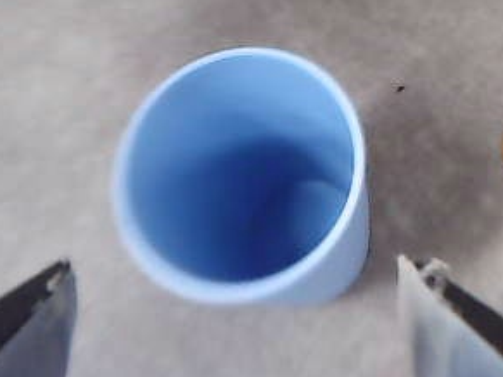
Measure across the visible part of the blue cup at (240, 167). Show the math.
Physical size ≈ 8.4 cm
Edge pixels: (240, 49), (240, 303)
Size in pixels = 303 - 49 = 254 px
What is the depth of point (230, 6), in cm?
39.0
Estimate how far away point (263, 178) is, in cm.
33.4
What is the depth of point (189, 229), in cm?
28.6
